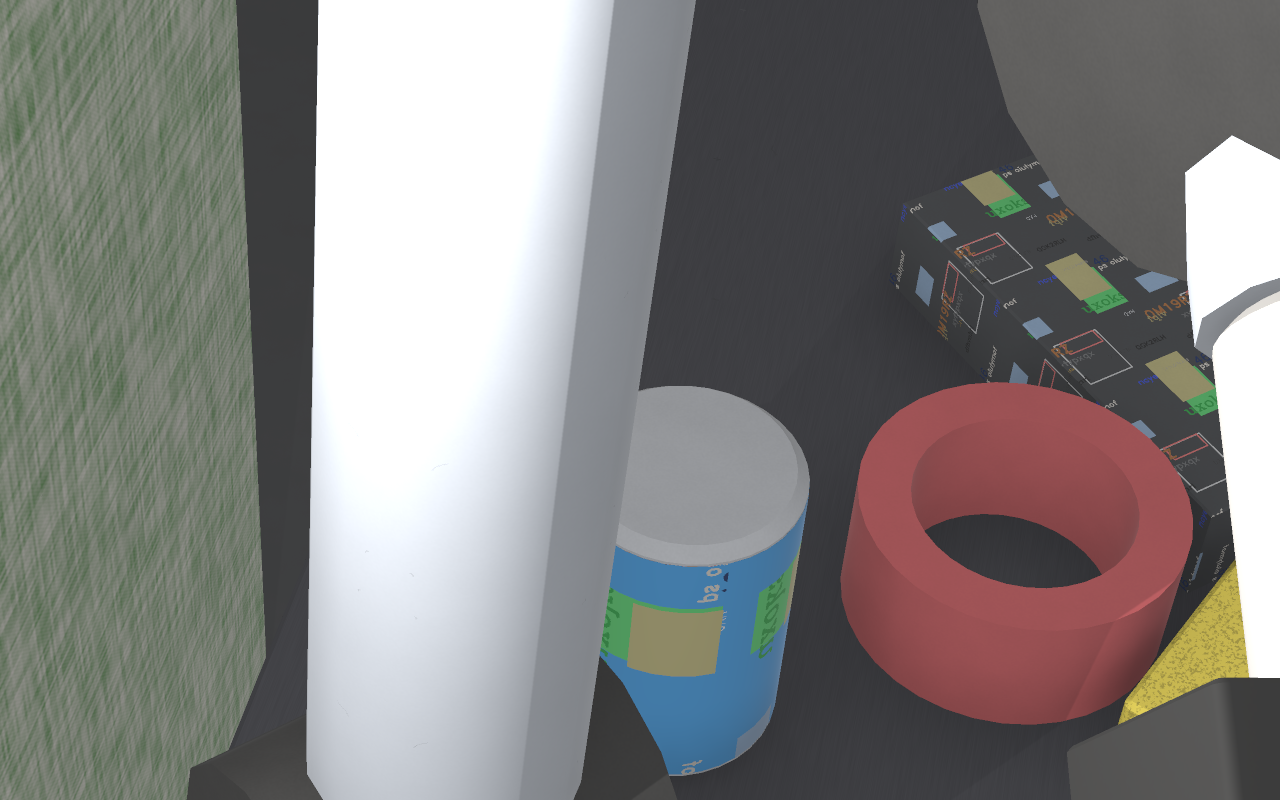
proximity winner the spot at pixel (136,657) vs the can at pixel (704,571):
can at pixel (704,571)
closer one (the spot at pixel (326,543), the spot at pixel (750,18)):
spot at pixel (326,543)
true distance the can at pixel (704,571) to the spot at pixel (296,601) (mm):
178
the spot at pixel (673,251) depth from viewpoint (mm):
1060
